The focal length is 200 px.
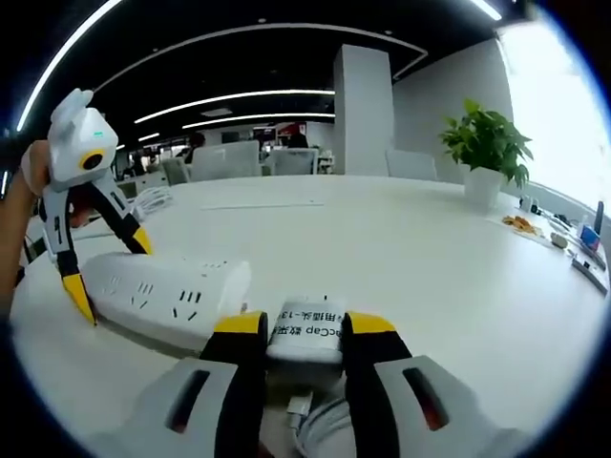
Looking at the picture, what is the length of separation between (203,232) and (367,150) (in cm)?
260.9

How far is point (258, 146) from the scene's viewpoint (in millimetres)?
1098

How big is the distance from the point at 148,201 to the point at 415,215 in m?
0.652

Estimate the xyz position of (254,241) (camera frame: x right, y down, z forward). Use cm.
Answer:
(-6.7, 1.9, 26.3)

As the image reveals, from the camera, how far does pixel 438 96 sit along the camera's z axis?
6.293 feet

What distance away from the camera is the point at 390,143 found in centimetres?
242.6

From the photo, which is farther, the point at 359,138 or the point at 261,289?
the point at 359,138

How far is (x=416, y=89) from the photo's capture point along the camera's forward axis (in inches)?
92.19

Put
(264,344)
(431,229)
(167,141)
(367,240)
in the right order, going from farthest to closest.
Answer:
(167,141), (431,229), (367,240), (264,344)

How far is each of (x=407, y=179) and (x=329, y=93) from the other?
423.9 centimetres

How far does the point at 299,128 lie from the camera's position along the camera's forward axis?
15.428 ft

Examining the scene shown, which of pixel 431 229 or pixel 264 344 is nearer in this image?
pixel 264 344

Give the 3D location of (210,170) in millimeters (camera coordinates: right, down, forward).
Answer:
(-600, -367, 1150)

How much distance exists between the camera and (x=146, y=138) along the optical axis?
382.4cm

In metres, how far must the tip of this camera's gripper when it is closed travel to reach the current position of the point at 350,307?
0.031

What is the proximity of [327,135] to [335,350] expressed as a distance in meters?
5.347

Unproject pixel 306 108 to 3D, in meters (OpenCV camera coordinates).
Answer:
(0.050, -3.057, 4.518)

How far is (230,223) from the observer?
333 mm

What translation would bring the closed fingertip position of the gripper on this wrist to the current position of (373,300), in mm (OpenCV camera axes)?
(46, 4, 25)

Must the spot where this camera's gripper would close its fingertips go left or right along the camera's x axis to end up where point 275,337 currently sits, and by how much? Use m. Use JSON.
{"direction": "left", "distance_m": 0.025}

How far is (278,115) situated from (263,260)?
5231 millimetres

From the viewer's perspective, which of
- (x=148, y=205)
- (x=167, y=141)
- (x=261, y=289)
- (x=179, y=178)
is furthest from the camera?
(x=167, y=141)

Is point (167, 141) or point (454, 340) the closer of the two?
point (454, 340)

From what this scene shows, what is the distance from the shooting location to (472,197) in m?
0.476

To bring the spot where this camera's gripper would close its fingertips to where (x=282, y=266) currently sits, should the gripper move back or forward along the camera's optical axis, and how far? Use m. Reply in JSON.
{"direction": "forward", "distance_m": 0.078}

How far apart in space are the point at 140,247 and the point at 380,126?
284.4 cm

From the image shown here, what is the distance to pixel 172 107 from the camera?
3.389 metres
